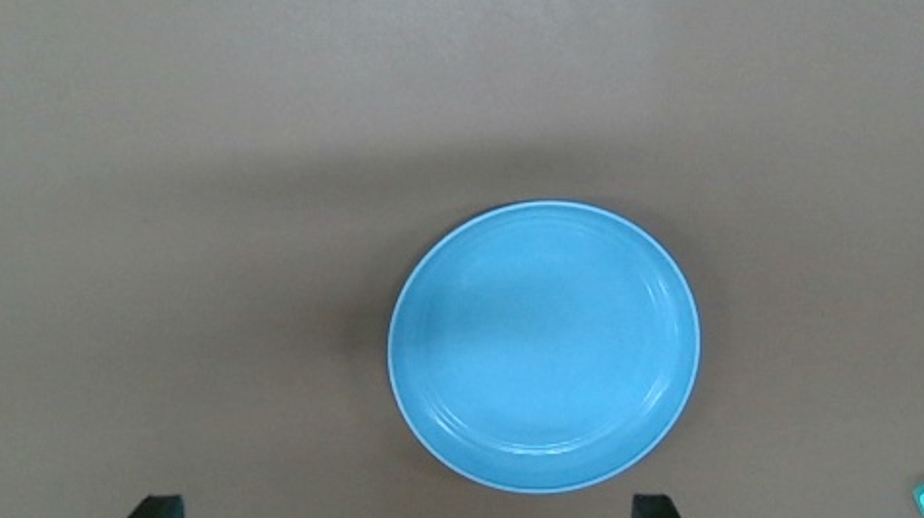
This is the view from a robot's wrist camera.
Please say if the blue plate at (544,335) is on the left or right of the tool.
Right.

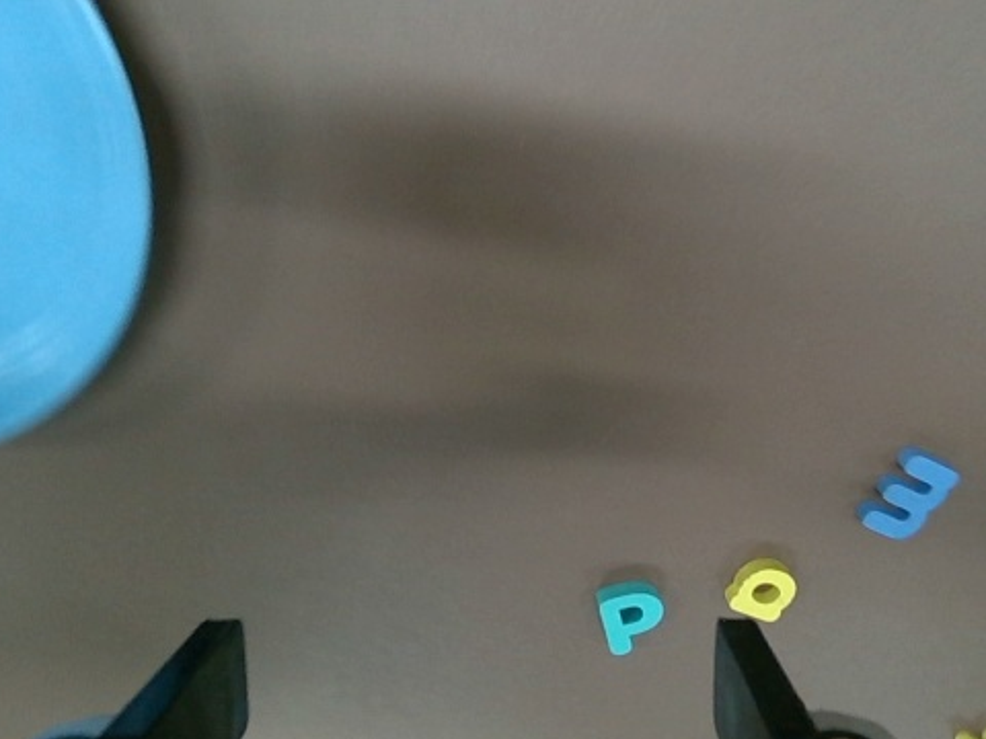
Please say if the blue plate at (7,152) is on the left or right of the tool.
Left.

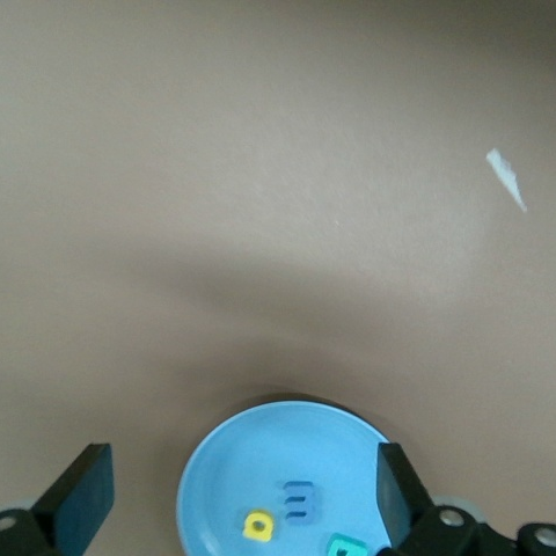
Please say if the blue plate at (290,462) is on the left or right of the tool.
Right.

